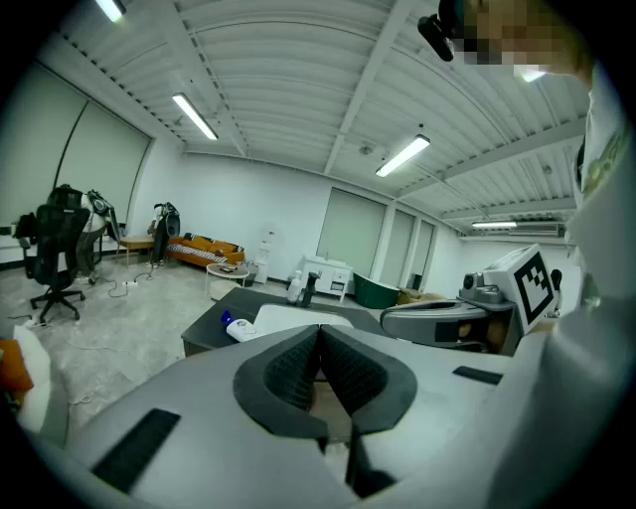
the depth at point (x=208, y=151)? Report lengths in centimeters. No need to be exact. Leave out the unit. 285
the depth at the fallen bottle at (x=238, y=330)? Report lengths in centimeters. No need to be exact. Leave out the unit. 38
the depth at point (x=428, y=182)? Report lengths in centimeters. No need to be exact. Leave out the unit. 250
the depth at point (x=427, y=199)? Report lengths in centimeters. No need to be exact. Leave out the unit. 328
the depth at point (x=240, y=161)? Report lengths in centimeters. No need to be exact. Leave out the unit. 315
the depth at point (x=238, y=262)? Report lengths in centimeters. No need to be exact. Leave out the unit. 281
